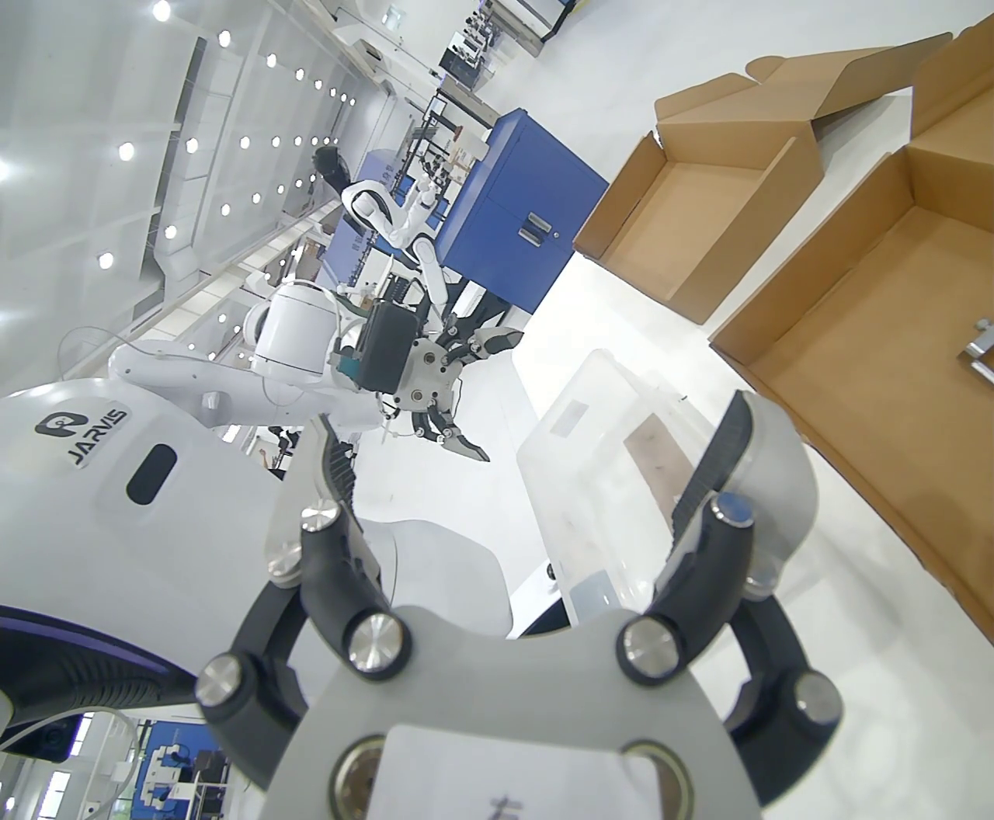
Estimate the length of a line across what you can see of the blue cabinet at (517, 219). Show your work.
Real size ≈ 56.1 cm
Edges: (481, 286), (559, 142)
Apparent size = √((559 − 481)² + (286 − 142)²) = 164 px
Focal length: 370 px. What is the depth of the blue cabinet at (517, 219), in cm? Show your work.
Distance = focal length × real size ÷ apparent size = 370 × 56.1 ÷ 164 = 126.6 cm
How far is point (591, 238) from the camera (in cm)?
67.7
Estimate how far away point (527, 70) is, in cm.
459.1
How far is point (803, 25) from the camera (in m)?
1.45
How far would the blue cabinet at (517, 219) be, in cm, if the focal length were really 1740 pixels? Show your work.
Distance = focal length × real size ÷ apparent size = 1740 × 56.1 ÷ 164 = 595.2 cm
